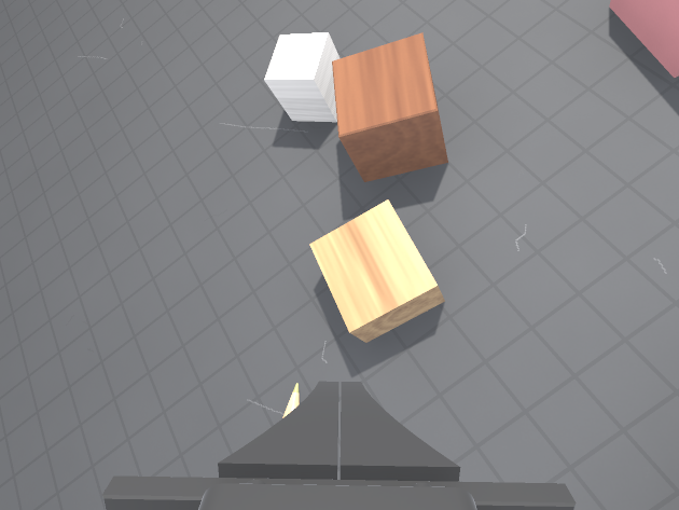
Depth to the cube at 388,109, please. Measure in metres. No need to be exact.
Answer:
Its depth is about 0.19 metres.
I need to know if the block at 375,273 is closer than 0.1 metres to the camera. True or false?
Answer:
false
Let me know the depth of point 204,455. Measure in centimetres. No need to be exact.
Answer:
Roughly 21 centimetres.
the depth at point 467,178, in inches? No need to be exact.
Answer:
8 inches, roughly.
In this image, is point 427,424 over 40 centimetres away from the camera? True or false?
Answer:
false
